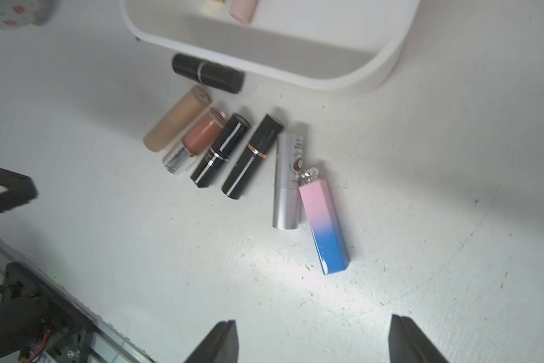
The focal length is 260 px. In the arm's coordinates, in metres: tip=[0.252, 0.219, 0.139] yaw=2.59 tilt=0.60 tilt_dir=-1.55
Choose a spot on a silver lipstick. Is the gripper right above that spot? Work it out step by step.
Silver lipstick: pixel (286, 186)
Where the gripper would land: (352, 249)
Offset right in the image ≈ -0.052 m
Offset up in the image ≈ 0.048 m
Image right, in the arm's axes = (cos(yaw), sin(yaw)) = (cos(2.59), sin(2.59)) = (-0.852, 0.524)
Image up, in the arm's axes = (-sin(yaw), cos(yaw)) = (-0.524, -0.852)
Move = offset right × image right + offset up × image up = -0.052 × (-0.852, 0.524) + 0.048 × (-0.524, -0.852) = (0.019, -0.068) m
Goal = tip + move = (0.252, 0.219) + (0.019, -0.068) = (0.271, 0.151) m
Length of the move = √(0.019² + (-0.068)²) = 0.071 m
Lined up (within 0.02 m)? 0.071 ≥ 0.02, so no
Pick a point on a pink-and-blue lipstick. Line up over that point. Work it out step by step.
Pink-and-blue lipstick: pixel (324, 231)
Where the gripper would land: (352, 249)
Offset right in the image ≈ -0.019 m
Offset up in the image ≈ 0.015 m
Image right, in the arm's axes = (cos(yaw), sin(yaw)) = (cos(2.59), sin(2.59)) = (-0.852, 0.524)
Image up, in the arm's axes = (-sin(yaw), cos(yaw)) = (-0.524, -0.852)
Move = offset right × image right + offset up × image up = -0.019 × (-0.852, 0.524) + 0.015 × (-0.524, -0.852) = (0.008, -0.023) m
Goal = tip + move = (0.252, 0.219) + (0.008, -0.023) = (0.260, 0.196) m
Length of the move = √(0.008² + (-0.023)²) = 0.024 m
Already lined up (within 0.02 m)? 0.024 ≥ 0.02, so no
